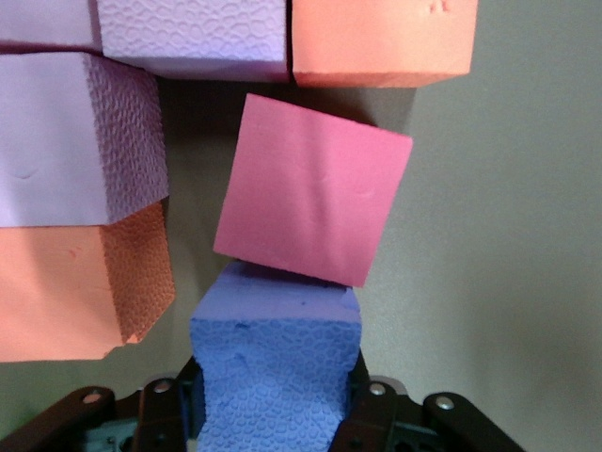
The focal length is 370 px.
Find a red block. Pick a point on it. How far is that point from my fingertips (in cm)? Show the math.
Where the fingertips would meet: at (281, 368), depth: about 16.4 cm
Red block: at (314, 202), depth: about 13.2 cm
Ahead = object depth - fingertip depth = 13.2 - 16.4 = -3.2 cm
Right of the fingertips: about 1.4 cm
Down from the fingertips: about -7.2 cm
Total distance = sqrt(ahead^2 + right^2 + down^2) = sqrt((-3.2)^2 + 1.4^2 + (-7.2)^2) = 8.0 cm
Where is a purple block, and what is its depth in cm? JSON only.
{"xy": [124, 141], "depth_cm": 14.5}
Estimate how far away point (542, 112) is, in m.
0.178
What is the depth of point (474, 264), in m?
0.200
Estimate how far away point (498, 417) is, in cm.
22.9
